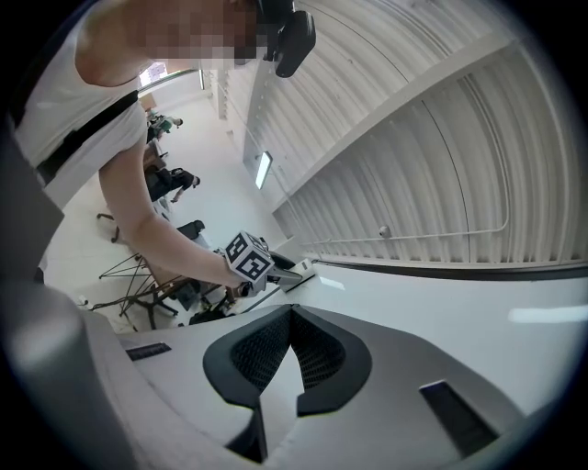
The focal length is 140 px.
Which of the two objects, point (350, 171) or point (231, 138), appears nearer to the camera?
point (350, 171)

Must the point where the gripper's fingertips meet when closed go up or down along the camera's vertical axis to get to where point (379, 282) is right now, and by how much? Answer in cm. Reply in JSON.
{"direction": "down", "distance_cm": 3.7}

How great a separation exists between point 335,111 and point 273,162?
186.3 centimetres

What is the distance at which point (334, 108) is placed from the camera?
1169mm

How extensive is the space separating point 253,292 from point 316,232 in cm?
266.2

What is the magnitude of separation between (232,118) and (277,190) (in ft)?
8.76

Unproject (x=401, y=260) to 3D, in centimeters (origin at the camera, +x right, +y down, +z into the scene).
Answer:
(135.0, 34.5, 145.3)

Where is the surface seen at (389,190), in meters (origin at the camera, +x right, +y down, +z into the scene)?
(0.977, -0.429, 1.223)

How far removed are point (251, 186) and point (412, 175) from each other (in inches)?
143.48

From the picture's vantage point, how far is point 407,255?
4.475 feet

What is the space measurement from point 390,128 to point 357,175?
0.62 metres

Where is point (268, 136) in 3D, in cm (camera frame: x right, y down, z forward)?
(-48.1, -190.3, 240.8)

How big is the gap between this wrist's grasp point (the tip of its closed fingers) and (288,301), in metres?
0.28

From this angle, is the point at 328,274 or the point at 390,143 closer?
the point at 328,274

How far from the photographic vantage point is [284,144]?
2.20m

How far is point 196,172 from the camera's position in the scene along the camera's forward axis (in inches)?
122.39

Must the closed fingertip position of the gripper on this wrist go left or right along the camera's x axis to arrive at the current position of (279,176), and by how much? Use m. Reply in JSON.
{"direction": "left", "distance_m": 0.286}

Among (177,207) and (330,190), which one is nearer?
(330,190)

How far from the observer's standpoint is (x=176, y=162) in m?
2.88

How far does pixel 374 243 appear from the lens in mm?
1735

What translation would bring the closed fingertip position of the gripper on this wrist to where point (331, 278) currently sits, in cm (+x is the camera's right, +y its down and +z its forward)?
(10.3, 6.4, 22.8)

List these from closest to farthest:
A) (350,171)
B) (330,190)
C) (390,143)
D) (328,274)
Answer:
(328,274)
(390,143)
(350,171)
(330,190)

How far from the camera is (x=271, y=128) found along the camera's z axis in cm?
219.7

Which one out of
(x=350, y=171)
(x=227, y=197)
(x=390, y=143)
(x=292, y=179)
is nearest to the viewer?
(x=390, y=143)

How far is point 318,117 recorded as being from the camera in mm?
1388

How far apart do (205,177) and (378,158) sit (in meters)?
3.85

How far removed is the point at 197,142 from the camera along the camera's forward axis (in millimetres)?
3177
